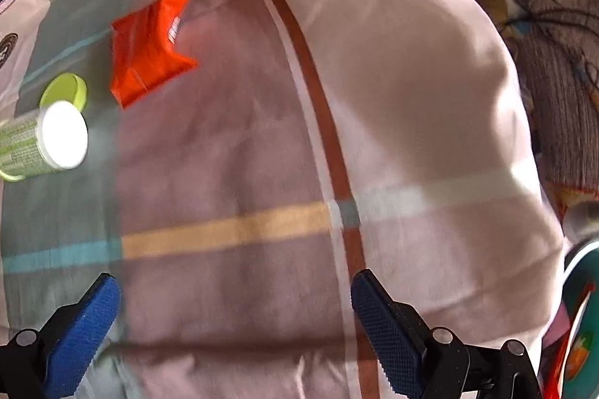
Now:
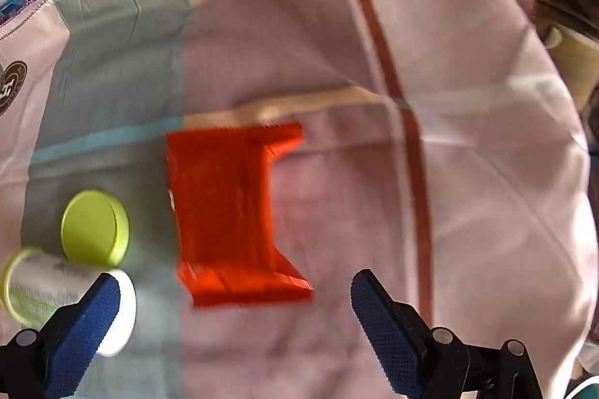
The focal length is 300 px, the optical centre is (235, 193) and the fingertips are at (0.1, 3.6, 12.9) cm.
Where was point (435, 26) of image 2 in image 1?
out of view
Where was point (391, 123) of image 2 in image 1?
out of view
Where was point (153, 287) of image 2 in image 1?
[101, 126]
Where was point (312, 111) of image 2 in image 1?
out of view
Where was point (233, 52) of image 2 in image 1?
out of view
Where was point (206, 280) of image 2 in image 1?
[127, 81]
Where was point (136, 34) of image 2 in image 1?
out of view
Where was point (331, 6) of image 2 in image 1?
out of view
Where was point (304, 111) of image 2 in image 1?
out of view
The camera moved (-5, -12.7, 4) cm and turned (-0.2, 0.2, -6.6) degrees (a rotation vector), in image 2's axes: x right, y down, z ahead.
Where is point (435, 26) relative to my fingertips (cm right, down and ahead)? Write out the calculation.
Match in image 1: out of view, so can't triangulate
Depth by eye ≈ 13.8 cm
Right of the camera ≈ 12.8 cm
Down from the camera ≈ -10.7 cm
From the fingertips = (right, down, depth) - fingertips = (12.8, -10.7, 13.8) - (0.1, 3.6, 12.9) = (12.7, -14.3, 0.9) cm
Between the fingers? no
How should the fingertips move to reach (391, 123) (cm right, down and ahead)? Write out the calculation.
Match in image 1: out of view, so can't triangulate
Depth by eye ≈ 14.0 cm
Right of the camera ≈ 8.3 cm
Down from the camera ≈ -3.7 cm
From the fingertips = (right, down, depth) - fingertips = (8.3, -3.7, 14.0) - (0.1, 3.6, 12.9) = (8.2, -7.3, 1.1) cm
Between the fingers? no
